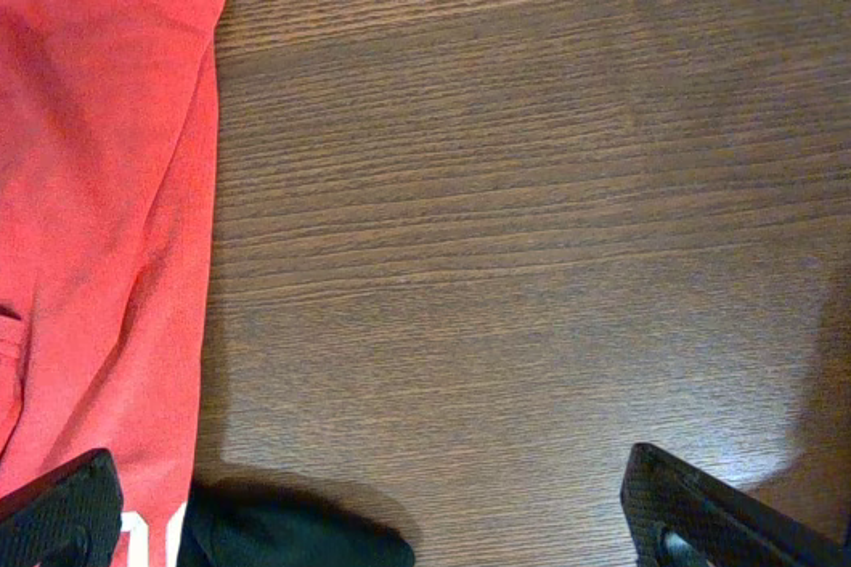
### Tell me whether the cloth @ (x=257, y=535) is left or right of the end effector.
left

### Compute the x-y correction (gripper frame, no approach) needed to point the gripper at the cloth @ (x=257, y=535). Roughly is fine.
left by 5 centimetres, then down by 12 centimetres

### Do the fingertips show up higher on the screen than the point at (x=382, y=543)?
yes

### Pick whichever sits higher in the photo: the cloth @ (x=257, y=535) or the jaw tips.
the jaw tips

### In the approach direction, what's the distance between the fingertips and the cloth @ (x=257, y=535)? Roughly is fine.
8 centimetres

